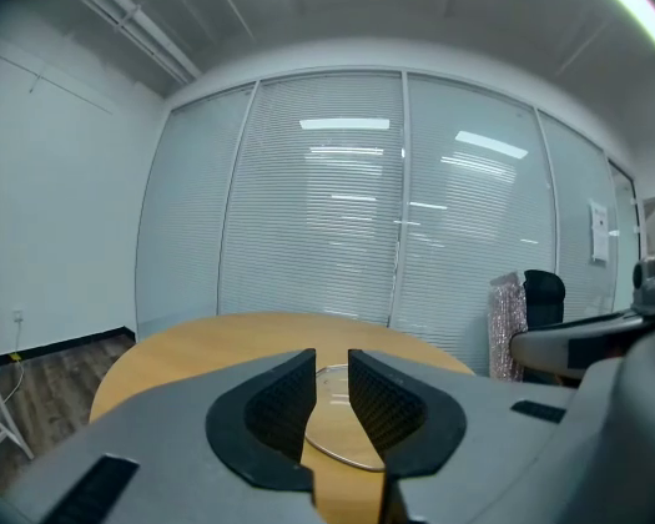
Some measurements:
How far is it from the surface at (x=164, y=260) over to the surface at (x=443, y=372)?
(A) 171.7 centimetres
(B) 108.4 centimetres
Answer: A
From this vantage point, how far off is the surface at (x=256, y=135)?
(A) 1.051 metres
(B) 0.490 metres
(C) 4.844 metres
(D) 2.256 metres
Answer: A
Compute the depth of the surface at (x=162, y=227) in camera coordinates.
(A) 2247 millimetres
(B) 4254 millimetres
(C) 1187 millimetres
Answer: C
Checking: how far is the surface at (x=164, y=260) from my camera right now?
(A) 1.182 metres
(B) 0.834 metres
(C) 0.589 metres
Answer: A
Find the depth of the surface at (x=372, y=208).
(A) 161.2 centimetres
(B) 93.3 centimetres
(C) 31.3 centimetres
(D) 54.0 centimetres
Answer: B
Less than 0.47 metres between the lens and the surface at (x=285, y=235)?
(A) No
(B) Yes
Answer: A
